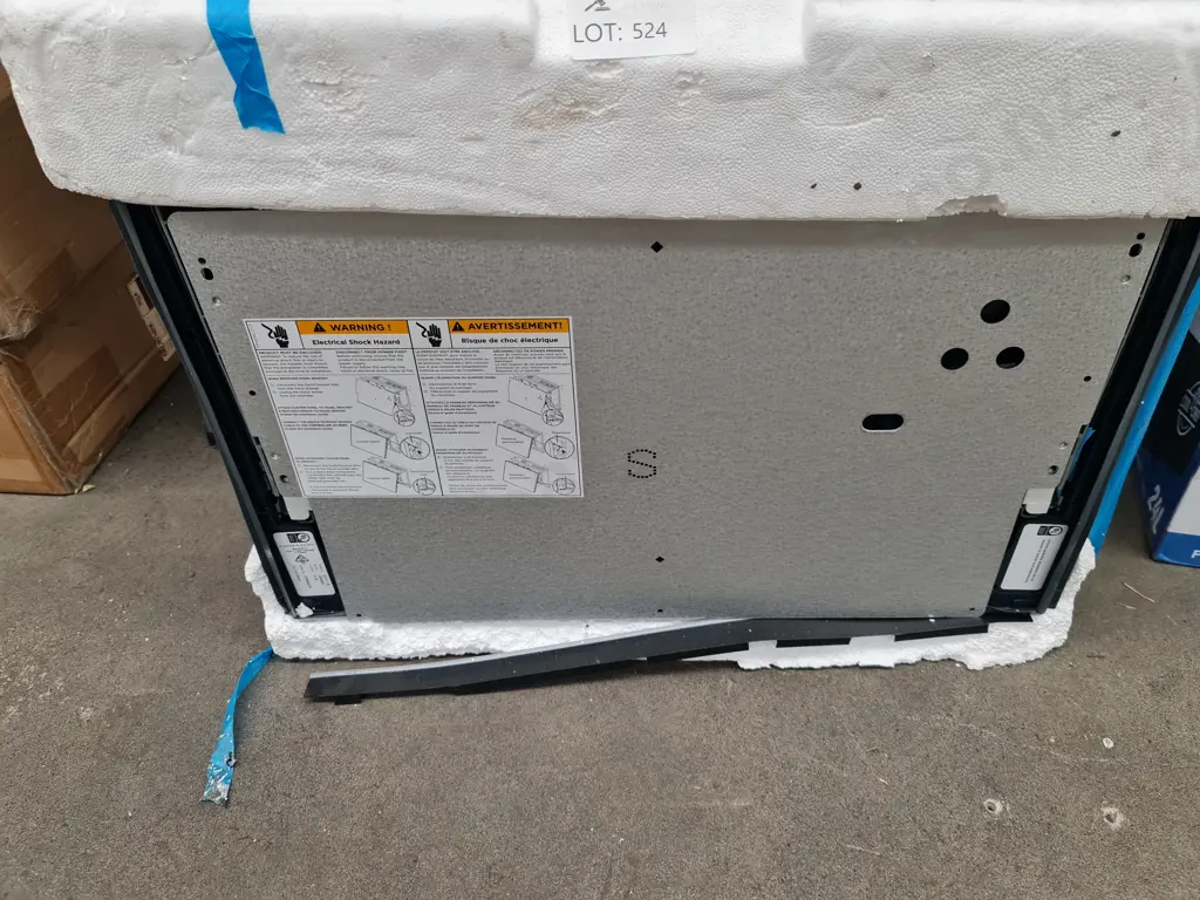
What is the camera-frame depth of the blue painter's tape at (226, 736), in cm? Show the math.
Edge pixels: (260, 651), (212, 802)
Physical span across the line of sight ≈ 12.0 cm
Apparent span = √((260 - 212)² + (802 - 651)²) = 158 px
Focal length ≈ 870 px
Distance = focal length · physical span / apparent span = 870 · 12.0 / 158 = 66.1 cm
